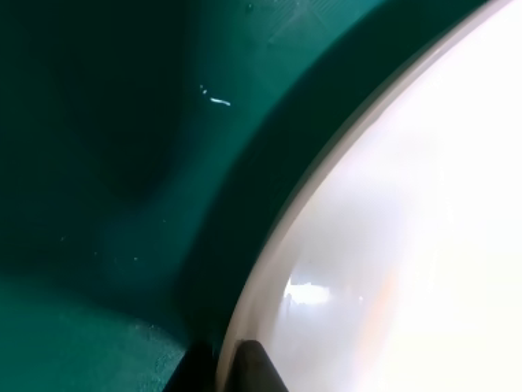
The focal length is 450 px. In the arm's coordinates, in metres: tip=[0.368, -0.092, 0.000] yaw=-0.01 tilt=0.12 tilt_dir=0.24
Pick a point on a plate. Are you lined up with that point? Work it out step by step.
Plate: pixel (470, 232)
Where the gripper would land: (220, 358)
Offset right in the picture ≈ 0.049 m
Offset up in the picture ≈ 0.029 m
Picture right, in the arm's axes = (cos(yaw), sin(yaw)) = (cos(-0.01), sin(-0.01)) = (1.000, -0.010)
Picture up, in the arm's axes = (-sin(yaw), cos(yaw)) = (0.010, 1.000)
Move = offset right * picture right + offset up * picture up = 0.049 * (1.000, -0.010) + 0.029 * (0.010, 1.000) = (0.049, 0.029) m
Target = tip + move = (0.368, -0.092) + (0.049, 0.029) = (0.417, -0.063) m
Distance to move = sqrt(0.049^2 + 0.029^2) = 0.057 m
Lined up (within 0.02 m)? 0.057 >= 0.02, so no
